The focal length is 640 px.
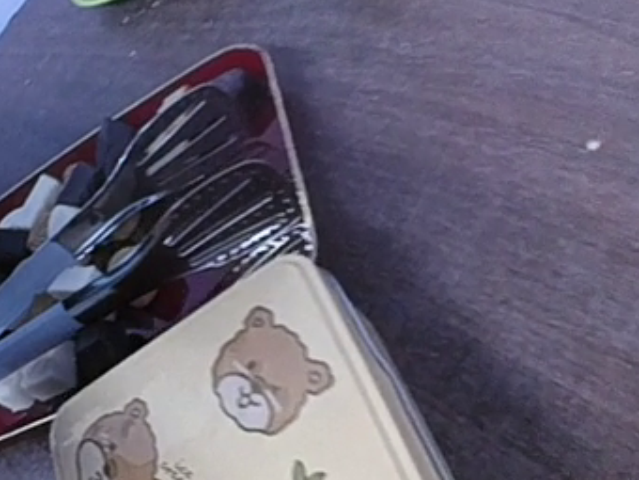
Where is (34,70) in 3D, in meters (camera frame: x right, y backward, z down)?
(-0.234, -0.487, -0.148)

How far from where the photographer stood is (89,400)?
0.206 meters

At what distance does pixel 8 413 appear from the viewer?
0.959 ft

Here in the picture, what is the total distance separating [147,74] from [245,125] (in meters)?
0.137

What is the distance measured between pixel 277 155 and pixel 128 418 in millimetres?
129

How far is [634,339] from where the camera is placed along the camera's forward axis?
186 mm

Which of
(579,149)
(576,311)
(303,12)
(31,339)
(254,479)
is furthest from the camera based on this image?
(303,12)

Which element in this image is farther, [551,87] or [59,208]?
[59,208]

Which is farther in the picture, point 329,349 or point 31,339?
point 31,339

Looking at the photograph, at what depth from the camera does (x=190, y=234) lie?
0.253m

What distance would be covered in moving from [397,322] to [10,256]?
218 mm

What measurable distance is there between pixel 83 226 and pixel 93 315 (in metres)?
0.049

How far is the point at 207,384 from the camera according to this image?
0.189 m

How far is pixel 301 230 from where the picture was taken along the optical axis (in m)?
0.244

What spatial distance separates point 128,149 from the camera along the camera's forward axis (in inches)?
11.51

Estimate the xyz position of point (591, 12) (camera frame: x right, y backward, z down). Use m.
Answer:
(0.120, -0.254, -0.101)

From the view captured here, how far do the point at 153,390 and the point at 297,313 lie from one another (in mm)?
55

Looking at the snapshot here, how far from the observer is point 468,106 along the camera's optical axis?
261 mm

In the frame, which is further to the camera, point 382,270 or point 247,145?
point 247,145

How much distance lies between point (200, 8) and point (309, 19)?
0.100 metres

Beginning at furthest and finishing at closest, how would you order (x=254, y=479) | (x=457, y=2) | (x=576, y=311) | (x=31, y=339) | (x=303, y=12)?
(x=303, y=12), (x=457, y=2), (x=31, y=339), (x=576, y=311), (x=254, y=479)

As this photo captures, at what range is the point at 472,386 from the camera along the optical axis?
0.669 feet

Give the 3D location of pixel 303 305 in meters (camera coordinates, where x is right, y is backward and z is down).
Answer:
(-0.005, -0.185, 0.019)
